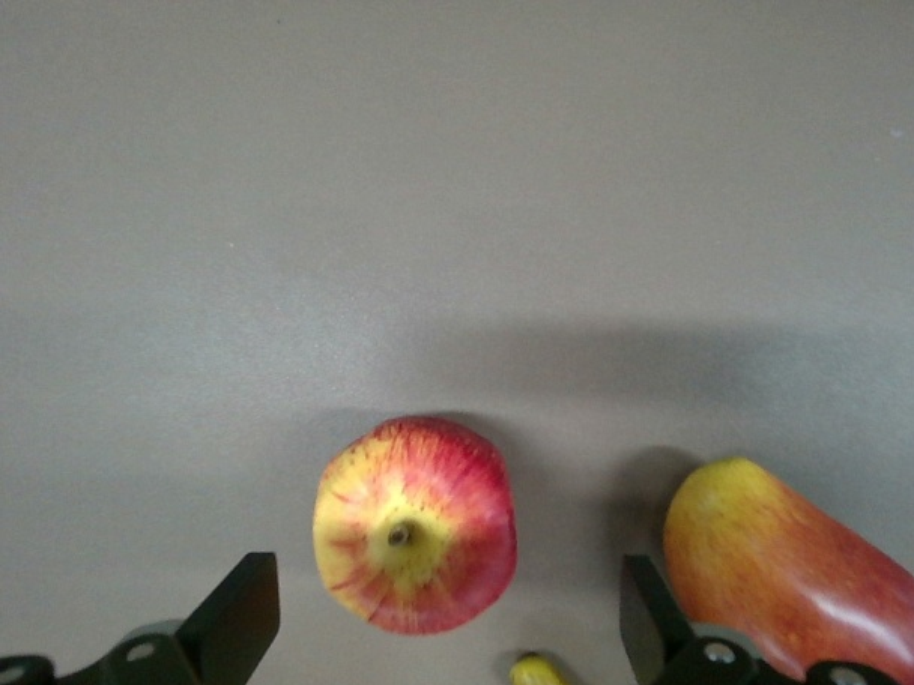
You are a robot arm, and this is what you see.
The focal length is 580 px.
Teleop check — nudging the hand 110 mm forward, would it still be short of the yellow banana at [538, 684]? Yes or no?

no

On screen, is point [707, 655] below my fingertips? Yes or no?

yes

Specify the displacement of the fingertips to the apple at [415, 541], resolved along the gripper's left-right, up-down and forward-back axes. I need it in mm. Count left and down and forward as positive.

(12, -6, 17)

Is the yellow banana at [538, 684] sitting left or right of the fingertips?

right

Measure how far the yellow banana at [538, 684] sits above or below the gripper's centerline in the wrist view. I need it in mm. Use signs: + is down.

68

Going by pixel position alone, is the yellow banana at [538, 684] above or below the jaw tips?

below

